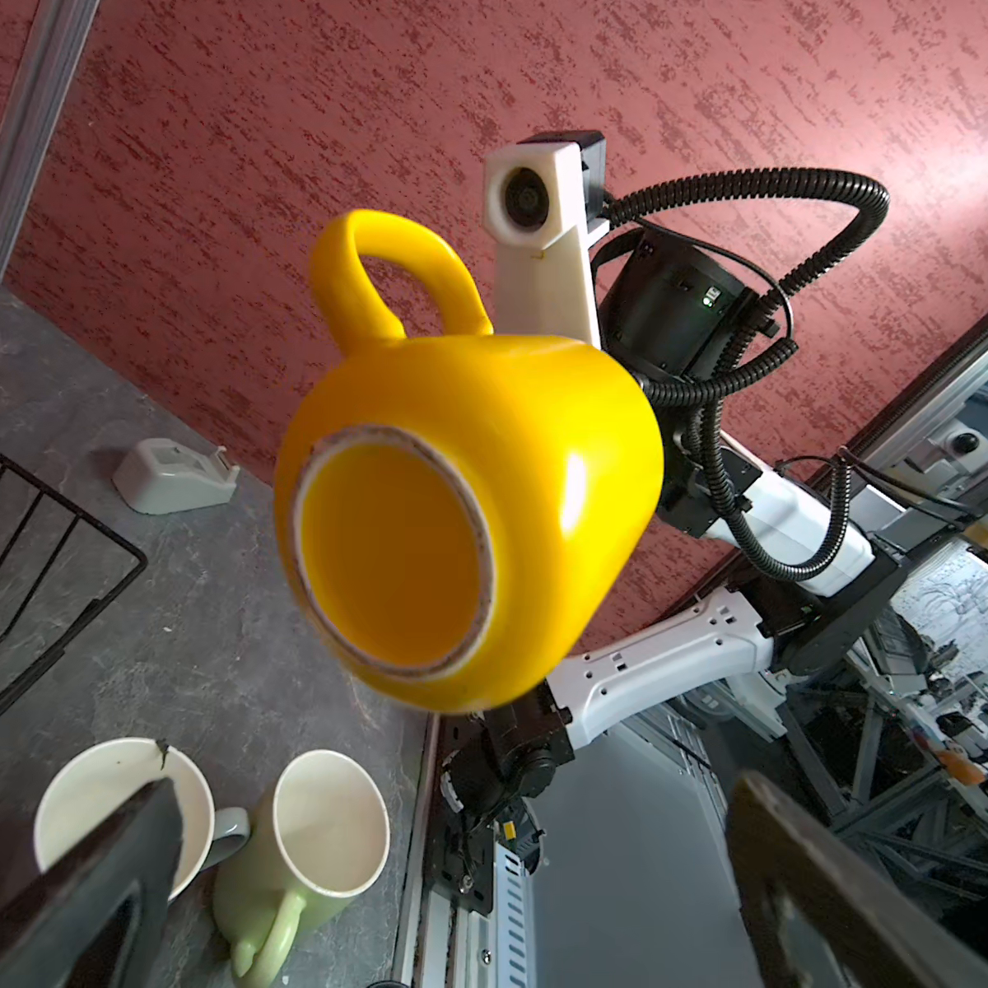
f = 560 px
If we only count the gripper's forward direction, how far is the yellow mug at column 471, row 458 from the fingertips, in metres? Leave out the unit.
0.032
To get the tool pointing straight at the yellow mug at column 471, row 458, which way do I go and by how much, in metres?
right 0.003; up 0.047
